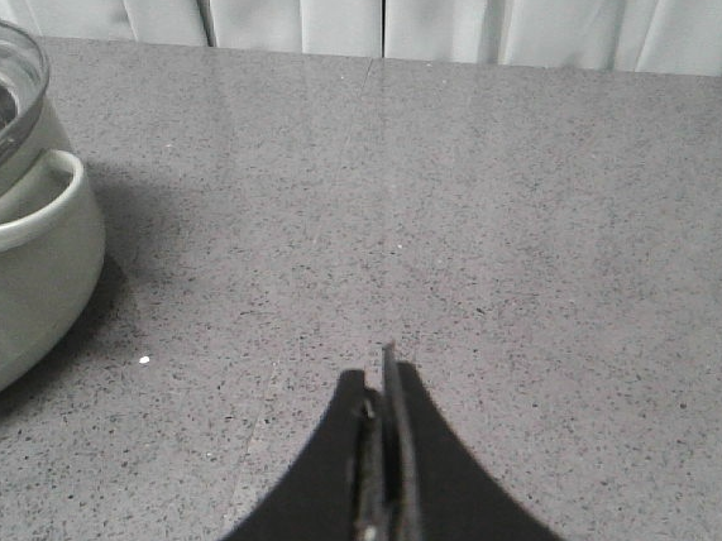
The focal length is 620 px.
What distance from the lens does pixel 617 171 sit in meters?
0.52

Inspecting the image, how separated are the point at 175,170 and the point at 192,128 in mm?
67

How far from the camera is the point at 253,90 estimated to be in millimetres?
627

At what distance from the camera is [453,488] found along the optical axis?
76 mm

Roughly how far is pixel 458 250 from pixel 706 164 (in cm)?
24.5

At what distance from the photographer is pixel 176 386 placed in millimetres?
371

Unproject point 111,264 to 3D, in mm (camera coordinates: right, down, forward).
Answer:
(-177, -4, 446)

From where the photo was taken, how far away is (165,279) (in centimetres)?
43.4

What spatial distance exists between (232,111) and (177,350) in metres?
0.29

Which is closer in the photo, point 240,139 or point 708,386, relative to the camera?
point 708,386

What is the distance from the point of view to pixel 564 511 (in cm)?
31.5

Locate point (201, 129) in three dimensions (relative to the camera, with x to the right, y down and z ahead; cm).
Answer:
(-14.8, -13.1, 57.5)

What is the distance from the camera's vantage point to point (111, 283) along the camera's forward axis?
17.03 inches

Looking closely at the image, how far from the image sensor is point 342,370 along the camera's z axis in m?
0.38

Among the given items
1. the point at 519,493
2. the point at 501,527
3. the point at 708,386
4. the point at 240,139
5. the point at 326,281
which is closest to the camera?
the point at 501,527

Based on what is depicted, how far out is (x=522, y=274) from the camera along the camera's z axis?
434 mm

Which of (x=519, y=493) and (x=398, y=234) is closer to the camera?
(x=519, y=493)

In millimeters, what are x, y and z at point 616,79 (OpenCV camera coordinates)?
(263, -197, 635)

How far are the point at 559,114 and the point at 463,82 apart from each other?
10.6cm

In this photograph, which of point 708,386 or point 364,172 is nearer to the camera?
point 708,386

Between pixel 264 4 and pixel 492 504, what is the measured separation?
679 mm

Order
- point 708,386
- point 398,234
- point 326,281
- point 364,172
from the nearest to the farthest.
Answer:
point 708,386, point 326,281, point 398,234, point 364,172

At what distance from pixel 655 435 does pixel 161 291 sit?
0.32 metres
